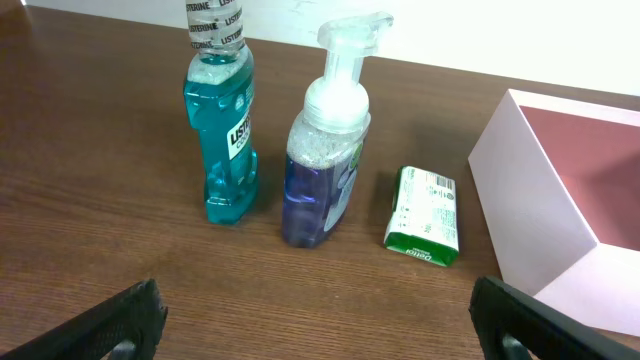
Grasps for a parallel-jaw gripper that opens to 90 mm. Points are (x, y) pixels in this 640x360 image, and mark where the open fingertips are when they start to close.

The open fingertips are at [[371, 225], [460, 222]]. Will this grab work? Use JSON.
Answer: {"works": false, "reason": "blocked"}

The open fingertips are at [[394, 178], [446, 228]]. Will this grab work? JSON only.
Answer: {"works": false, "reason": "finger_hits_object"}

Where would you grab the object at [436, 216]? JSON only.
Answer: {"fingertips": [[373, 241], [460, 264]]}

